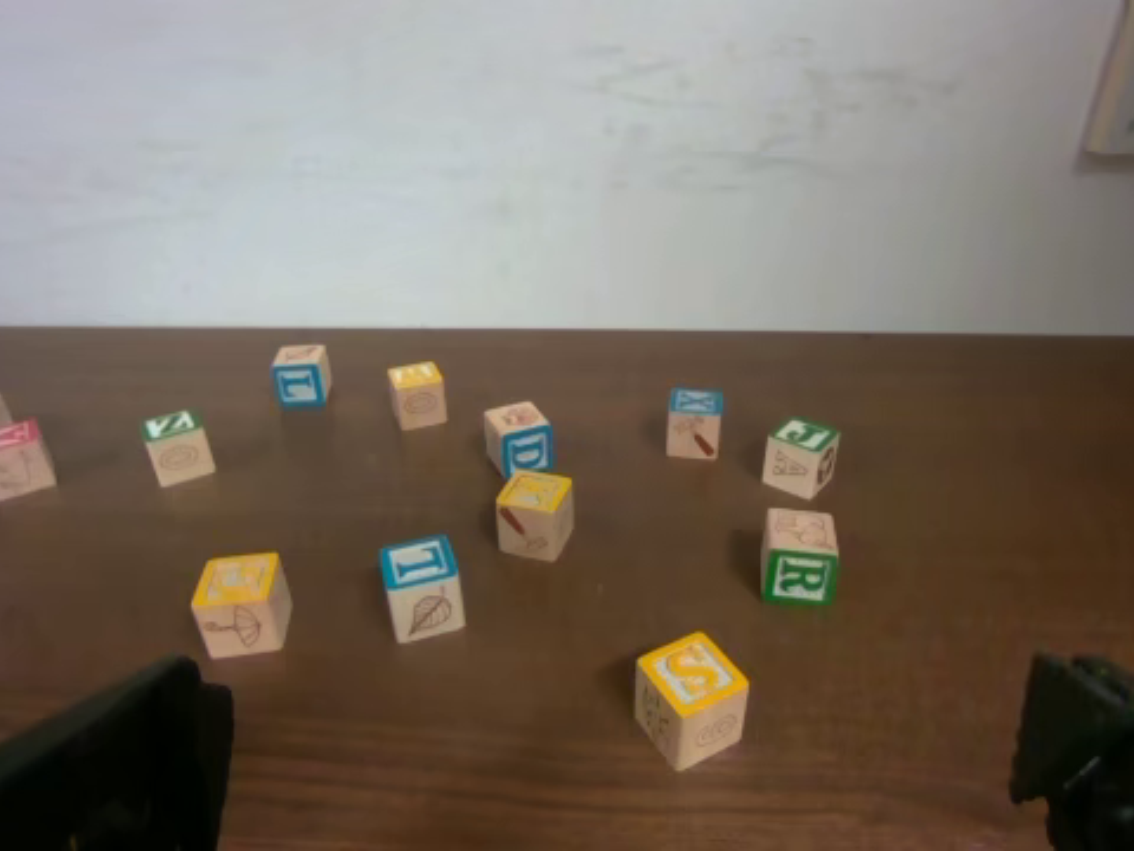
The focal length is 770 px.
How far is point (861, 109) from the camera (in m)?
0.529
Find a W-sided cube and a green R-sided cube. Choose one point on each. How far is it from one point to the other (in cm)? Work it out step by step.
W-sided cube: at (419, 570), depth ≈ 31.9 cm
Green R-sided cube: at (797, 568), depth ≈ 33.7 cm
Difference in the image plane ≈ 16.2 cm
Depth difference = 33.7 - 31.9 = 1.8 cm
Straight-line distance = √(difference in the image plane² + depth difference²) = √(16.2² + 1.8²) = 16.3 cm
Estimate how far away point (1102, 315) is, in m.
0.596
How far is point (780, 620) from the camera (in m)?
0.337
